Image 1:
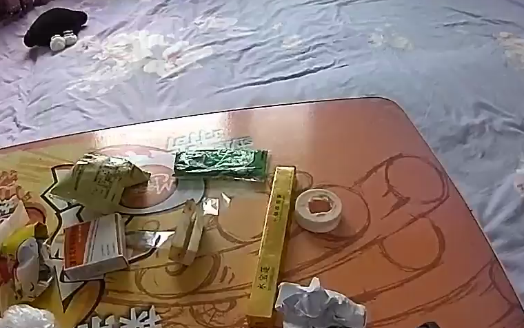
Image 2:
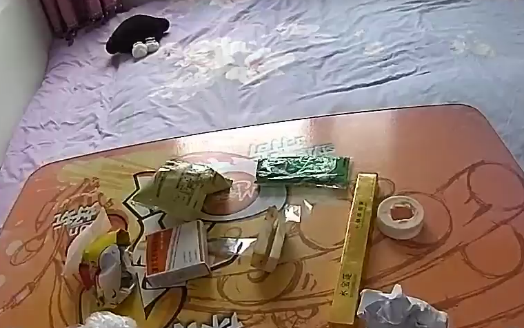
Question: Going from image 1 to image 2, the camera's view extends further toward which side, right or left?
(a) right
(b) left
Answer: b

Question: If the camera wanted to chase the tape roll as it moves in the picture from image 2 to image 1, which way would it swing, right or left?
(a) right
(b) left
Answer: b

